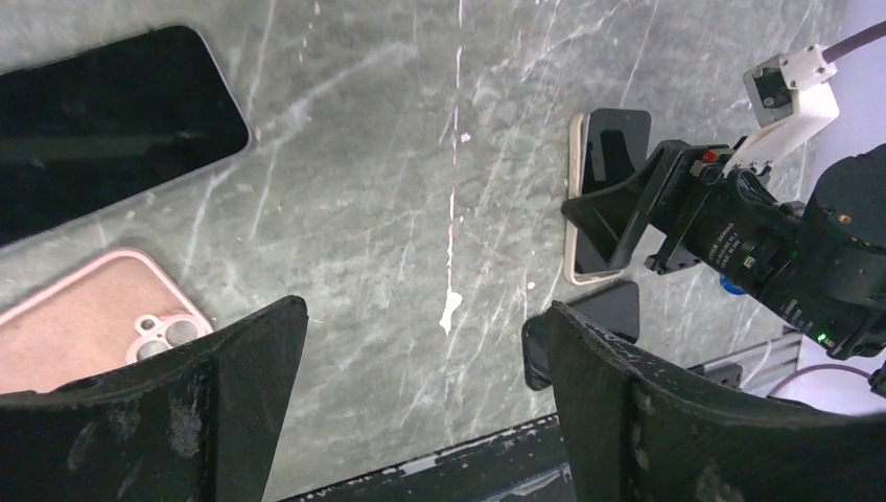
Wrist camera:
Question: If the gripper and the phone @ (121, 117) were listed in the camera's left-to-right order, would the phone come last?
Answer: No.

Question: Would a rule saying the gripper must be to the right of the phone, in the camera's view, be satisfied?
Answer: Yes.

